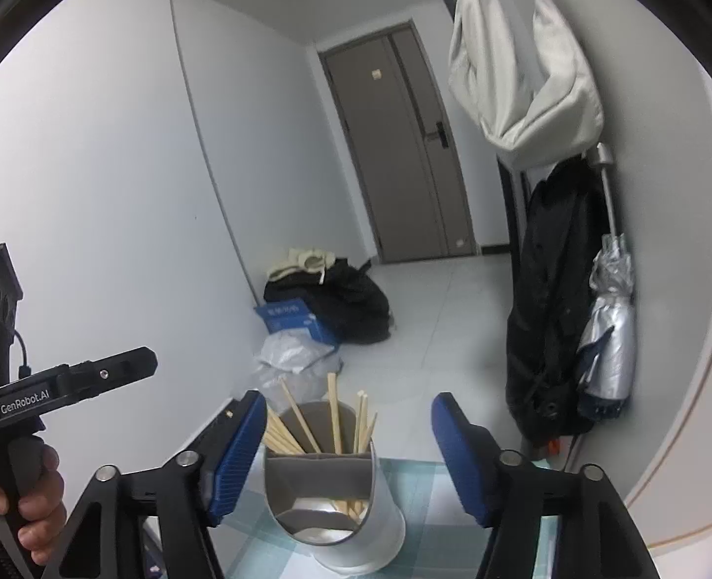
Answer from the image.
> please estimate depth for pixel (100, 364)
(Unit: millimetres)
approx. 122 millimetres
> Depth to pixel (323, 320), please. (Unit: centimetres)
approx. 137.3 centimetres
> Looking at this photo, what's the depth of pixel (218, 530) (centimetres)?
approx. 29.1 centimetres
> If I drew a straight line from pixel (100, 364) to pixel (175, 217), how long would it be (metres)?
approx. 1.159 metres
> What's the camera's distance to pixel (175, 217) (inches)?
approx. 41.7 inches
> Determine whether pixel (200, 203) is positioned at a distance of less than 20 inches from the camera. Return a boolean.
false
